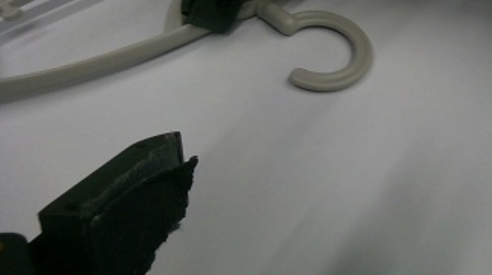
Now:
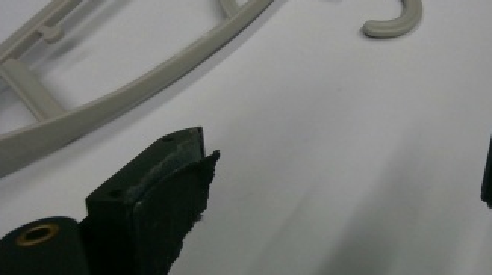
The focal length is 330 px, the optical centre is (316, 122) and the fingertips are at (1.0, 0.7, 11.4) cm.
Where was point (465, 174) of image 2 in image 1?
[473, 182]
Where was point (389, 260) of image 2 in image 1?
[393, 267]
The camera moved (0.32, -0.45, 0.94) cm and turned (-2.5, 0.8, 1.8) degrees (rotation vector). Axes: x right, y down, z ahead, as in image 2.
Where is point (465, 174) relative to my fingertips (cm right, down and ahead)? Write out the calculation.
Match in image 1: (473, 182)
Lens distortion: small
Without the rotation = (473, 182) rotated by (2.5, -0.8, -1.8) degrees = (468, 162)
Disparity in y = 162 - 174 = -12 px
Pixels from centre = 162 - 122 = 40 px
Depth = (focal length × move down - pixels from centre × move ahead) / disparity = (330 × (-0.45) - 40 × 0.94) / (-12) = (-148.5 - 37.6) / (-12) = -186.1 / (-12) = 15.5 cm
Right of the camera = (x - centre x) × depth / focal length = (465 - 316) × 15.5 / 330 = 7.0 cm
Down from the camera = (y - centre y) × depth / focal length = (174 - 122) × 15.5 / 330 = 2.4 cm
Offset = (right, down, depth) - fingertips = (7.0, 2.4, 15.5) - (1.0, 0.7, 11.4) = (6.0, 1.7, 4.1) cm
Between the fingers? no
